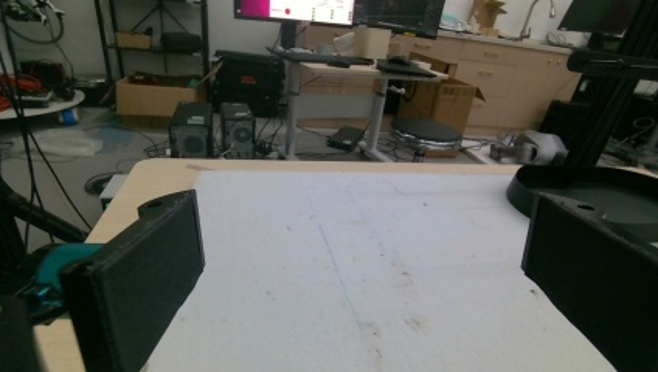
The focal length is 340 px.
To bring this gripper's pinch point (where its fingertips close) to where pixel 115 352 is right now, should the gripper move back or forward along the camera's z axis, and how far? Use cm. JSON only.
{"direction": "back", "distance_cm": 5.8}

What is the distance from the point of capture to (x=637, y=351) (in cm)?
6.2

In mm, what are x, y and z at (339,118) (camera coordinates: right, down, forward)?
(71, -408, 2066)

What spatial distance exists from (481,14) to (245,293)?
119.30 inches

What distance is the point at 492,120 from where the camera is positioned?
2.794 metres

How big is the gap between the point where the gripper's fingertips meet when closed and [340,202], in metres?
0.283

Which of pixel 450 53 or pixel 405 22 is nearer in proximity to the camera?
pixel 405 22

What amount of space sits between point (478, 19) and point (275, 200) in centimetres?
290.2

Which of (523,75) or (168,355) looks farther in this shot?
(523,75)

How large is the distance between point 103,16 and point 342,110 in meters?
2.073

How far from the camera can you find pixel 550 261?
85 millimetres

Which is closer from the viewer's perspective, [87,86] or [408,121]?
[408,121]

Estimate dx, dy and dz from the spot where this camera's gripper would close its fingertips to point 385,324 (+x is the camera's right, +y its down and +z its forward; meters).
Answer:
(0.031, 0.094, 0.127)

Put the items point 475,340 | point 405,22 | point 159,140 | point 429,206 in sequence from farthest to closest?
1. point 159,140
2. point 405,22
3. point 429,206
4. point 475,340

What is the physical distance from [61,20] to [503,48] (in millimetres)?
3298

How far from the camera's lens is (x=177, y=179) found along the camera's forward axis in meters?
0.418

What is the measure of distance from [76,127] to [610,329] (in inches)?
106.01

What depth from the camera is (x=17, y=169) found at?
5.296 ft

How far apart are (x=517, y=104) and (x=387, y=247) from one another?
2966 mm

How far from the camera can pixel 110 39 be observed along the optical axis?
2.625 meters

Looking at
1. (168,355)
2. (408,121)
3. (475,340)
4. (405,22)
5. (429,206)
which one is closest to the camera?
(168,355)

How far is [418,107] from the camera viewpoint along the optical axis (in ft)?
8.082

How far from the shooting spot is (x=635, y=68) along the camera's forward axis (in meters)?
0.419

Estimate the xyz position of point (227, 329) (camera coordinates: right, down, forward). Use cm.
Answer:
(-6.6, 9.5, 22.0)

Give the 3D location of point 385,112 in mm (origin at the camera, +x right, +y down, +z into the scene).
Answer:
(489, -610, 2825)

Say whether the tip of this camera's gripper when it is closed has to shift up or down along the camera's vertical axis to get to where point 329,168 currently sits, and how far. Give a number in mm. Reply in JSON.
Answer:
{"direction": "up", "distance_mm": 31}

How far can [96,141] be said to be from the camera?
6.518 feet
